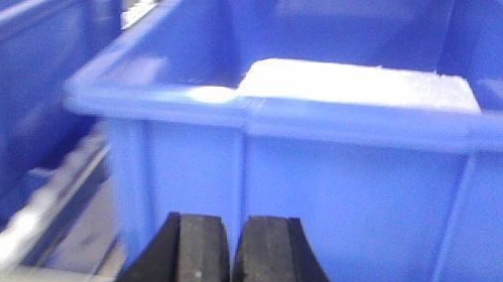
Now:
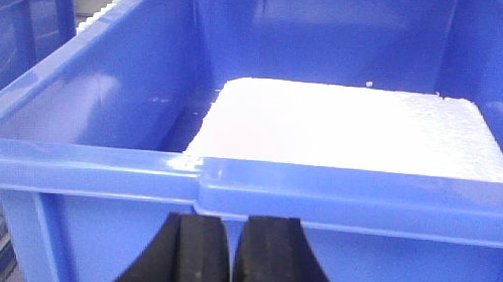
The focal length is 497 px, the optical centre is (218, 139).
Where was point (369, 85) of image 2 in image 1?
[379, 67]
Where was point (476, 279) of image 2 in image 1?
[440, 182]
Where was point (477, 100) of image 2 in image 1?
[469, 77]
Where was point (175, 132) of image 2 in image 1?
hidden
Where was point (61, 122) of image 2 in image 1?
[138, 80]
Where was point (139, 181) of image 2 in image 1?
[208, 107]
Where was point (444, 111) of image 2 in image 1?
[439, 85]
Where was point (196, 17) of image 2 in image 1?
[227, 9]
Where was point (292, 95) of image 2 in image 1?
[311, 73]
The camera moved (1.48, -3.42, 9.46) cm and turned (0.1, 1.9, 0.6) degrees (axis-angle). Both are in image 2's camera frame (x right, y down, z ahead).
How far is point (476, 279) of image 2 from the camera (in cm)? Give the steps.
Same point in image 1: (440, 182)
Lens distortion: small
Without the rotation = (440, 182) rotated by (-0.1, -1.9, -0.6) degrees = (421, 180)
Disparity in y = 180 - 279 = -99 px
Pixels from centre = 180 - 139 = 41 px
Depth = (focal length * move down - pixels from centre * move ahead) / disparity = (497 * (-3.42) - 41 * 9.46) / (-99) = (-1699.74 - 387.86) / (-99) = -2087.6 / (-99) = 21.1 cm
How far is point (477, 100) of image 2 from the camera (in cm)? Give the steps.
Same point in image 1: (469, 77)
Lens distortion: small
Without the rotation = (469, 77) rotated by (-0.1, -1.9, -0.6) degrees = (448, 76)
Disparity in x = 448 - 477 = -29 px
Pixels from centre = 448 - 218 = 230 px
Depth = (focal length * move right - pixels from centre * move ahead) / disparity = (497 * 1.48 - 230 * 9.46) / (-29) = (735.56 - 2175.8) / (-29) = -1440.24 / (-29) = 49.7 cm
